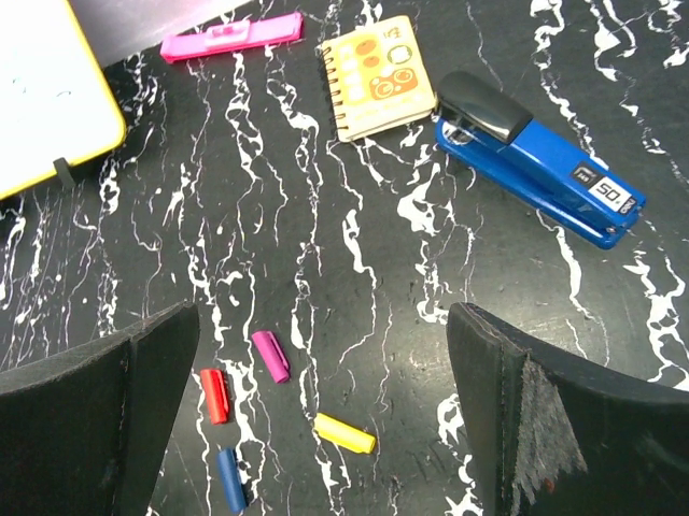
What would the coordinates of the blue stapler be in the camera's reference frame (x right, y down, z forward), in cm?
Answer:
(8.9, -8.3, 26.4)
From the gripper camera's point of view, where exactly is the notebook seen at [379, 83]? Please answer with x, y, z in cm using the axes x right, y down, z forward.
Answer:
(2.8, -14.9, 35.1)
